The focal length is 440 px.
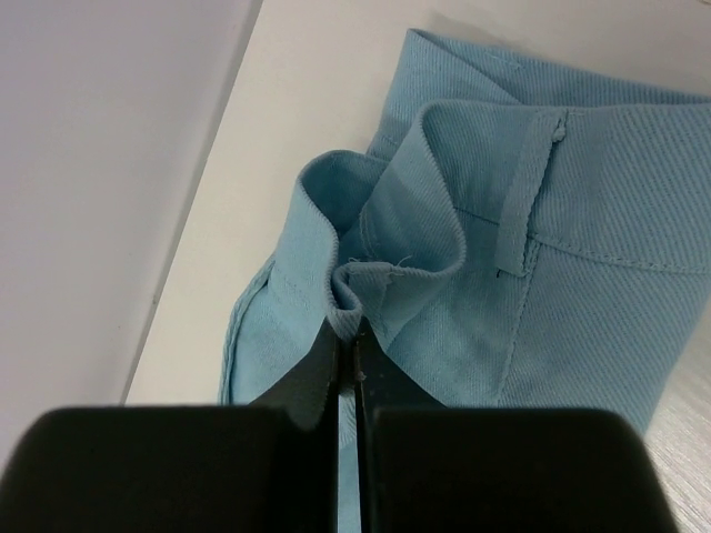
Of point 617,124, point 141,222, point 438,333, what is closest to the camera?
point 617,124

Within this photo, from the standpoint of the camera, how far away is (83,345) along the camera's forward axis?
39.5 cm

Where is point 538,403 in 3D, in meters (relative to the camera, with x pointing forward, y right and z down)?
(0.140, 0.060, 0.044)

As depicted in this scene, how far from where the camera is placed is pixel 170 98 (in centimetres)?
29.0

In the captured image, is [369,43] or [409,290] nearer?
[409,290]

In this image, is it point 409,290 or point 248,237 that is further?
point 248,237

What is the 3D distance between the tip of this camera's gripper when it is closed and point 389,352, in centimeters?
3.9

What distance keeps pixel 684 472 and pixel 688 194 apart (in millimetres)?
89

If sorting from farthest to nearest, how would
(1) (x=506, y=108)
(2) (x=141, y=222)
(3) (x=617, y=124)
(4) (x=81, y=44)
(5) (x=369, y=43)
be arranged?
(2) (x=141, y=222)
(4) (x=81, y=44)
(5) (x=369, y=43)
(1) (x=506, y=108)
(3) (x=617, y=124)

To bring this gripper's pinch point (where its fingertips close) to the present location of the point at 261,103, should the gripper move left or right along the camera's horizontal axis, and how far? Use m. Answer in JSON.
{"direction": "left", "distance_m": 0.053}

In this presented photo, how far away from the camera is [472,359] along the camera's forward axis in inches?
6.17

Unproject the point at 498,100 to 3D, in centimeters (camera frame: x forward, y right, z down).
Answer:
(15.3, 5.1, -5.9)

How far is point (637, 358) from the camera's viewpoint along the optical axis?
120mm

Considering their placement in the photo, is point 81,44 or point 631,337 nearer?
point 631,337

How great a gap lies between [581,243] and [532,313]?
0.03 meters

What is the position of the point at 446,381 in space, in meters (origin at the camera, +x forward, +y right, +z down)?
(0.166, 0.035, 0.044)

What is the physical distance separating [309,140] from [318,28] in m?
0.06

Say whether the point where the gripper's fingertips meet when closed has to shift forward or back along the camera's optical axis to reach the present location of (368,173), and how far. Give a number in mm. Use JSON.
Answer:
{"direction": "forward", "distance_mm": 34}

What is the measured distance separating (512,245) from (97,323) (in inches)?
14.91

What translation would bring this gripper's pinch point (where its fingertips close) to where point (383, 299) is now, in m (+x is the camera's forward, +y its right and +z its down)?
(0.003, 0.012, -0.010)

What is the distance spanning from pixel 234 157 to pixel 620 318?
23.5cm

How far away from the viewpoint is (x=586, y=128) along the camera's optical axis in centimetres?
12.2

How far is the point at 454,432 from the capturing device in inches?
1.28

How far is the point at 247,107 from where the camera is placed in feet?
0.87

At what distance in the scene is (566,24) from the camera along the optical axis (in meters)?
0.15

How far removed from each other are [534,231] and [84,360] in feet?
1.40

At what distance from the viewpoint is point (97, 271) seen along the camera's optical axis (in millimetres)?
350
